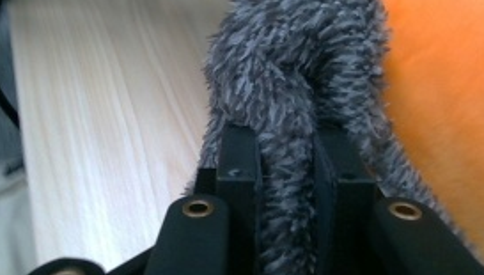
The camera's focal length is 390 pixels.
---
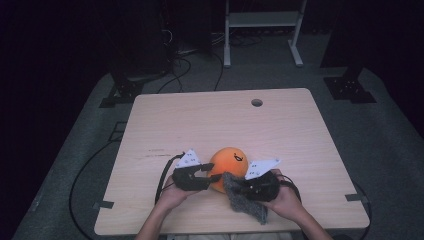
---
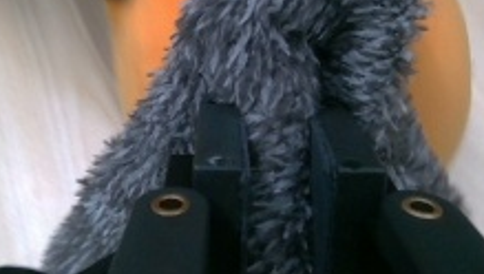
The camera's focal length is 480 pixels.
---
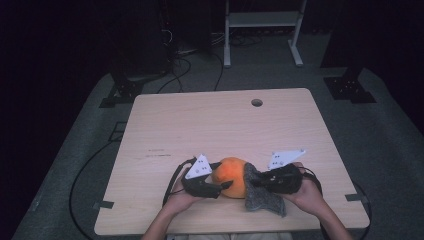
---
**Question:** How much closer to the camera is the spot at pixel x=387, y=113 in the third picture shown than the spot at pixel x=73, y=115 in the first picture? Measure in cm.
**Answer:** 11.4 centimetres

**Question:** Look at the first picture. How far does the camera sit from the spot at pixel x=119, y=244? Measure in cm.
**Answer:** 17.2 centimetres

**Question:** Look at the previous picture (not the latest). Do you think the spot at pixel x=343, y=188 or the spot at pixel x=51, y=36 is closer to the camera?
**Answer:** The spot at pixel x=343, y=188

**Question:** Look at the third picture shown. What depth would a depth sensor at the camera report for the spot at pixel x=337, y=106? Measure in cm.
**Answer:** 9.3 centimetres

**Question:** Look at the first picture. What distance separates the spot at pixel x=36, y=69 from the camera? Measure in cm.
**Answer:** 22.7 centimetres

